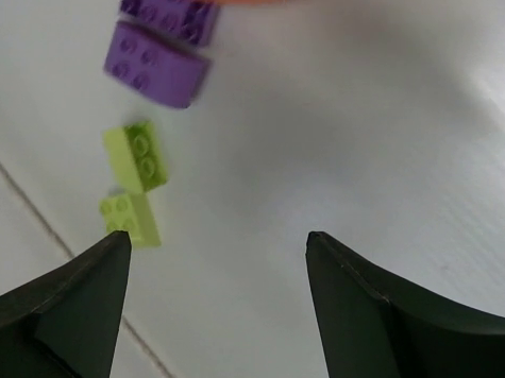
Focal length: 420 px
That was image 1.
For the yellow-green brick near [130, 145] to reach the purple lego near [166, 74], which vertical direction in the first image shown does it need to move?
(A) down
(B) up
B

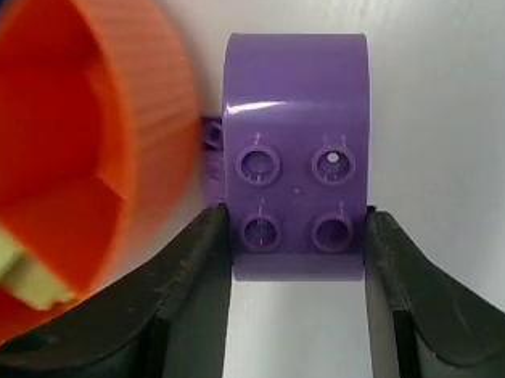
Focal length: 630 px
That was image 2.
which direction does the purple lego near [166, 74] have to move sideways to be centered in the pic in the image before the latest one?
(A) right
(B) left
A

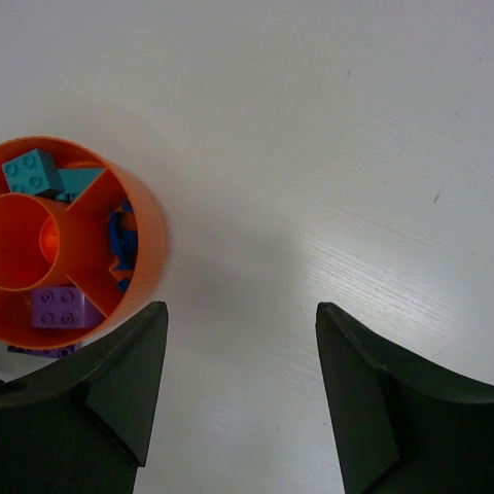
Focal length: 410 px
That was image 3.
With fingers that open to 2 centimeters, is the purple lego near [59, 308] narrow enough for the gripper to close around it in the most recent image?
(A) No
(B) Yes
A

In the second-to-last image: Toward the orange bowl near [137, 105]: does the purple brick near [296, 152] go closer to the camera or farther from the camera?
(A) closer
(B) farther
B

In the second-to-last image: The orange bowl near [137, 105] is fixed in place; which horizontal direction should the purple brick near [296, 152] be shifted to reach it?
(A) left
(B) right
A

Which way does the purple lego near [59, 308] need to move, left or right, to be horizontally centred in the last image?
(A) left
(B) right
B

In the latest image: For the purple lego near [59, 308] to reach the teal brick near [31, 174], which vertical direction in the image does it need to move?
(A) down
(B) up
B

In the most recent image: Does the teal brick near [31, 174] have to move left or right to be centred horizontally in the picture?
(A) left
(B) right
B

